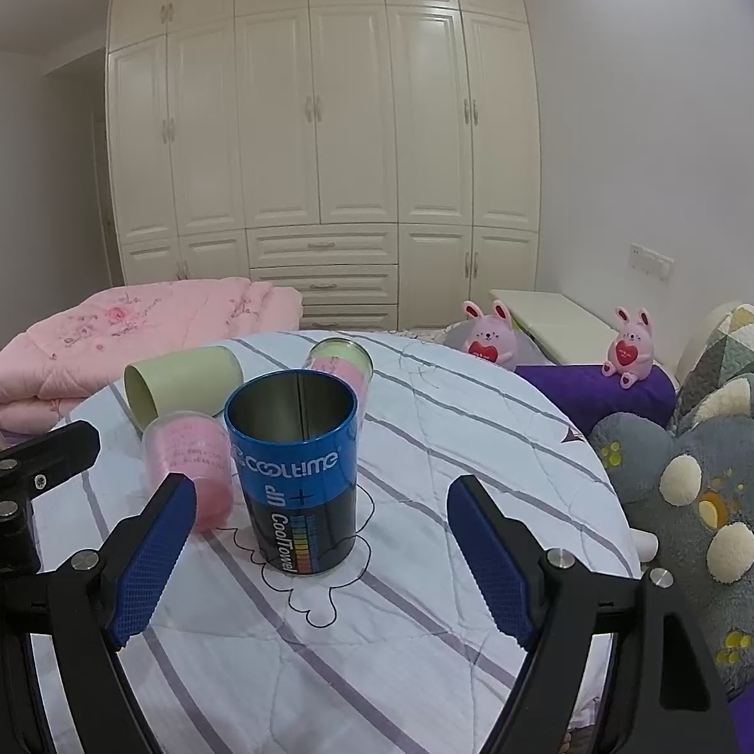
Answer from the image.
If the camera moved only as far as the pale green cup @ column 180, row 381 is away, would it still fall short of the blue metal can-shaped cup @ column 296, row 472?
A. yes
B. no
B
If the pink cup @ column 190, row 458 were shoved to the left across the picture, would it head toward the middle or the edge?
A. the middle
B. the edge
B
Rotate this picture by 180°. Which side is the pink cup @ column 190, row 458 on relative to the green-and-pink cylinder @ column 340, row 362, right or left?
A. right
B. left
A
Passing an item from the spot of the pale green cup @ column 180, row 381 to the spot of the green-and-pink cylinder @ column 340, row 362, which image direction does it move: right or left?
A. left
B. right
B
